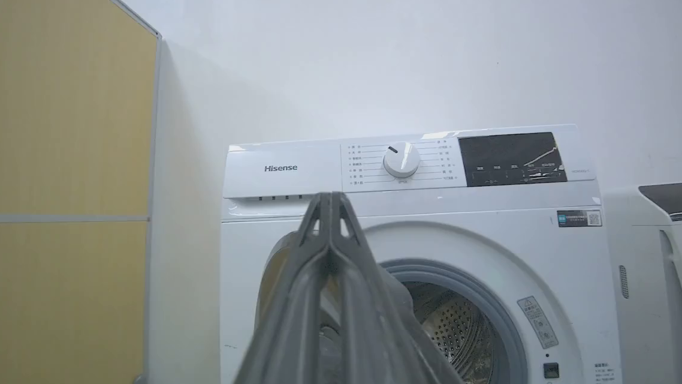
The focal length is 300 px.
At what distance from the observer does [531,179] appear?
1.448 ft

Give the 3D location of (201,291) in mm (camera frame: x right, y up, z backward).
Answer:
(-474, -336, -975)

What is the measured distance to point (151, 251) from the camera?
0.998m

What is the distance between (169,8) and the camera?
103.5cm

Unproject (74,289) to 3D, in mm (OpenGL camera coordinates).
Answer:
(-703, -258, -731)

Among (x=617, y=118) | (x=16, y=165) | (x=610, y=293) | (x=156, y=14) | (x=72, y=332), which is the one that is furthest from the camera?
(x=156, y=14)

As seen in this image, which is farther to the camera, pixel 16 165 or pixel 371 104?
pixel 371 104

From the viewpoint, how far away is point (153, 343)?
0.978 metres

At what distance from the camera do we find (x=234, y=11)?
1.002m

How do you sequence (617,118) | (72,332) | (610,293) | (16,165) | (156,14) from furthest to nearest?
(156,14) → (617,118) → (72,332) → (16,165) → (610,293)

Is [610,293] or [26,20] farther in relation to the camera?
[26,20]

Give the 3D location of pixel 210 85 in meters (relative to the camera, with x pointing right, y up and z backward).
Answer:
(-0.464, 0.375, -1.001)

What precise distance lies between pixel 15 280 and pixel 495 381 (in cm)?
98.1

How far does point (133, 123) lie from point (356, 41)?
0.785 metres

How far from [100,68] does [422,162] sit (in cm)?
95.1

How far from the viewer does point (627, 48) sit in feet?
2.796

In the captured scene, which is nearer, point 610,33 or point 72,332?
point 72,332

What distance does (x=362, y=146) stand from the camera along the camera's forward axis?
471 millimetres

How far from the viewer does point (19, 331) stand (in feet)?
1.955

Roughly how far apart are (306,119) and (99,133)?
60.7 cm

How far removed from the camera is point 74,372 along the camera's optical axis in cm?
71.8

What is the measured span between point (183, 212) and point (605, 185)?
1340 mm

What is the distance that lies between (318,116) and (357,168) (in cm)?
53.5
